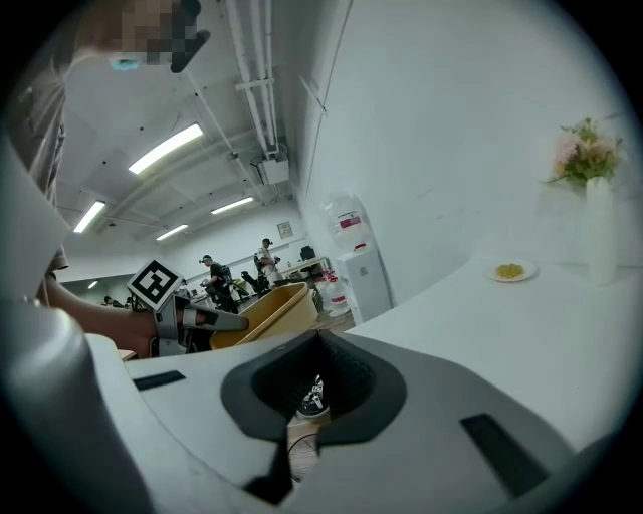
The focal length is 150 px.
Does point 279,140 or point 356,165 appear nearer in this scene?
point 356,165

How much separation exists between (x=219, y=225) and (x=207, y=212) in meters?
0.651

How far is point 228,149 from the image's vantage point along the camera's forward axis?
2533 mm

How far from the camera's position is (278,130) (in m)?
2.520

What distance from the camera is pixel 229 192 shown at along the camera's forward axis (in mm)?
4010

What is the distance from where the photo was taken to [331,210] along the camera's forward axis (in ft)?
3.984

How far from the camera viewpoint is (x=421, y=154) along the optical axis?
1.648ft

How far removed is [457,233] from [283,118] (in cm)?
324.3

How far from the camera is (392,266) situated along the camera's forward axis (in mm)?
1031

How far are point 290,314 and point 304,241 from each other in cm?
506.6

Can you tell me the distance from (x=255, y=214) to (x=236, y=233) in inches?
37.21

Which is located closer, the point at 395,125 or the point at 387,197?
the point at 395,125

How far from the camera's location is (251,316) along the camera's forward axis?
0.879 ft

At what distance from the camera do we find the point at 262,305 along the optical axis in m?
0.291

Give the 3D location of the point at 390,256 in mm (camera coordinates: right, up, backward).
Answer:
(519, -24, -1021)

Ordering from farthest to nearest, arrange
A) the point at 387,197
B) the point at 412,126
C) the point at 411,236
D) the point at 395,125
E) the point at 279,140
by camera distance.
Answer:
the point at 279,140 → the point at 387,197 → the point at 411,236 → the point at 395,125 → the point at 412,126

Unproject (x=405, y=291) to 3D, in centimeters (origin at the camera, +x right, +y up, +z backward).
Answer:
(60.8, -26.7, -94.9)
